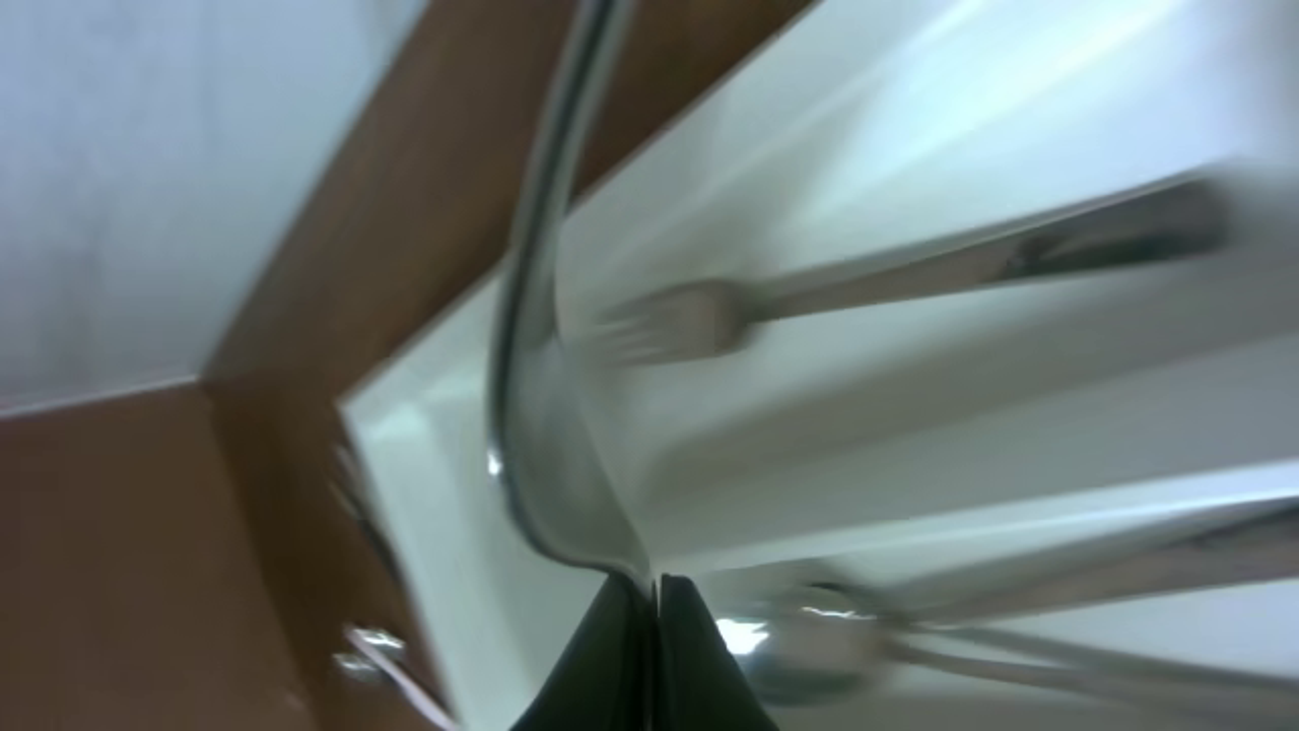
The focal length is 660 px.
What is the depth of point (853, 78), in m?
0.139
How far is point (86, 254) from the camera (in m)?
0.433
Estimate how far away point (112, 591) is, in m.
0.718
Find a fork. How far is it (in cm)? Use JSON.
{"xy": [1151, 224], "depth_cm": 14.2}
